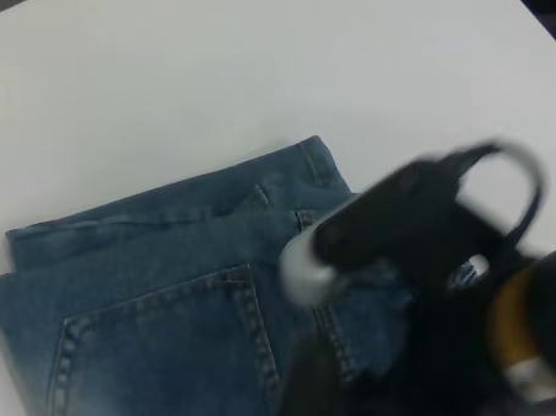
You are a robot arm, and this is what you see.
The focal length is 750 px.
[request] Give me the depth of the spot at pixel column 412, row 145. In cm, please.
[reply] ~52.7 cm
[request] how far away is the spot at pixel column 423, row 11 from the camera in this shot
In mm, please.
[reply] ~590 mm
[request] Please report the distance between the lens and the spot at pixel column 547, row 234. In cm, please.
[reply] ~53.6 cm
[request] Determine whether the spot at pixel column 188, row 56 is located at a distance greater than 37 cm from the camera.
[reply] yes
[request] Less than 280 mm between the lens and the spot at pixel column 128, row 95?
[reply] no
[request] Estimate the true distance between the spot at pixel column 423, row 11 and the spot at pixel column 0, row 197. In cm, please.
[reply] ~35.1 cm
